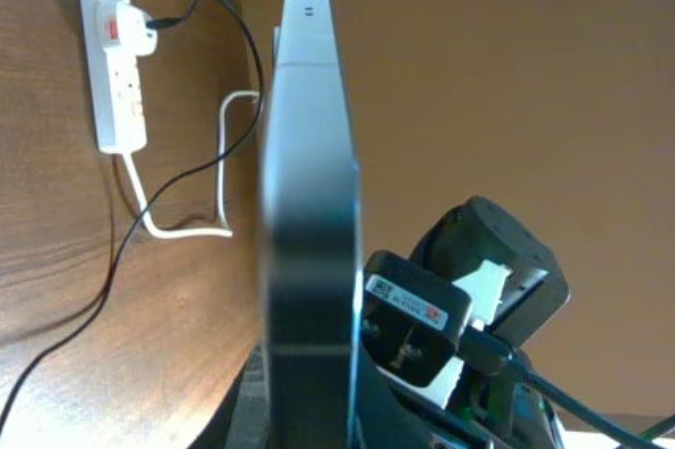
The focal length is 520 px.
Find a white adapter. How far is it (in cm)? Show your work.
Location: (120, 40)
Edges: (88, 56), (154, 48)
Size in pixels = sqrt((154 - 88)^2 + (56 - 48)^2) = 66 px
Actual size ≈ 6.7 cm
Depth = focal length * actual size / size in pixels = 520 * 6.7 / 66 = 52.8 cm
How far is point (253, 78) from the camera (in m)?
1.01
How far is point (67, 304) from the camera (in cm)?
47.4
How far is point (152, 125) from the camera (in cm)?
64.3
